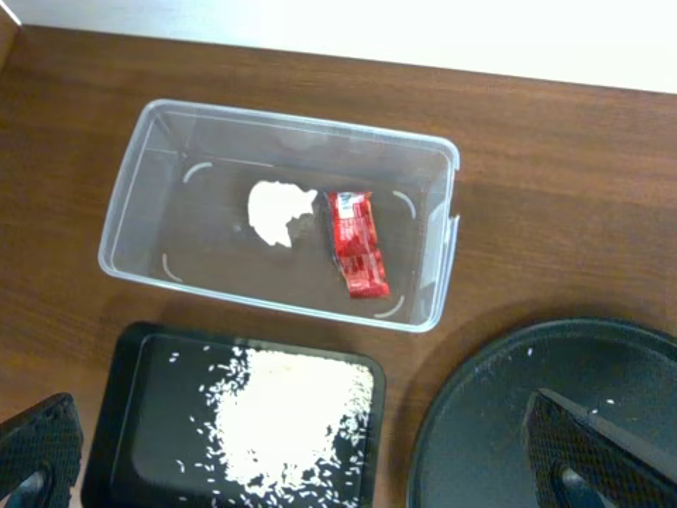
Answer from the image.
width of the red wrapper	5 centimetres
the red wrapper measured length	12 centimetres
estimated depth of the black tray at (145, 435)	47 centimetres
